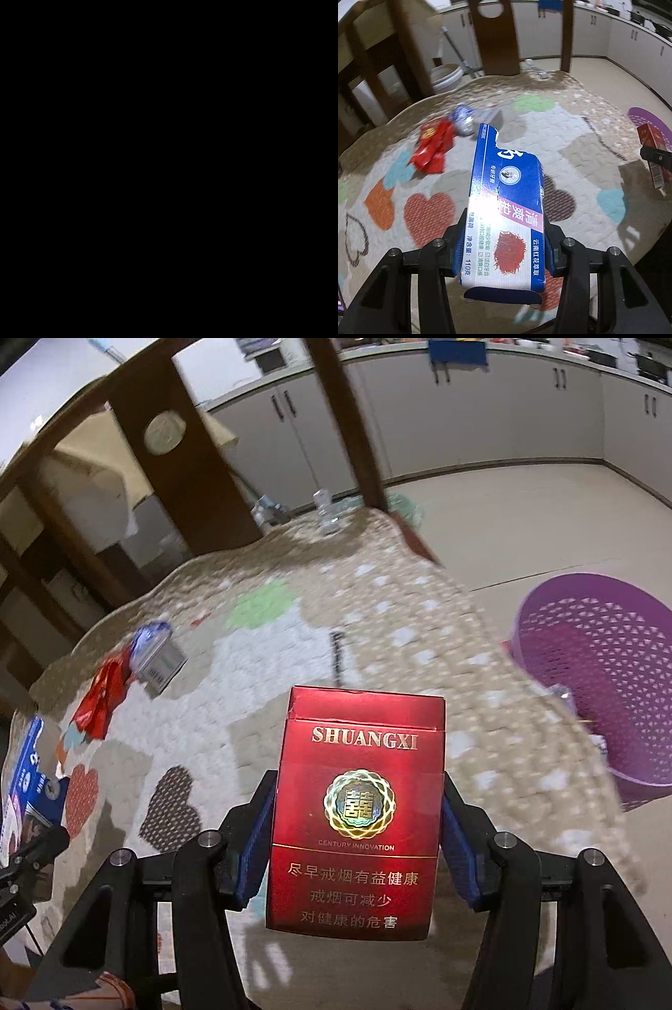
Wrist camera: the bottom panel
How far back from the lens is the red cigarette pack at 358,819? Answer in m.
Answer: roughly 0.088 m
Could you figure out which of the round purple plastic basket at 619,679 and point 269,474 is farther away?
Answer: point 269,474
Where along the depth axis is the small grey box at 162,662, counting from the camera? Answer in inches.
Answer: roughly 11.1 in
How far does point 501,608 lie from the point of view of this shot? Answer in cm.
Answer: roughly 78.5 cm
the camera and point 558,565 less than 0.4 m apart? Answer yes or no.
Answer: no
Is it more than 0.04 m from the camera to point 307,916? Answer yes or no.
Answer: yes
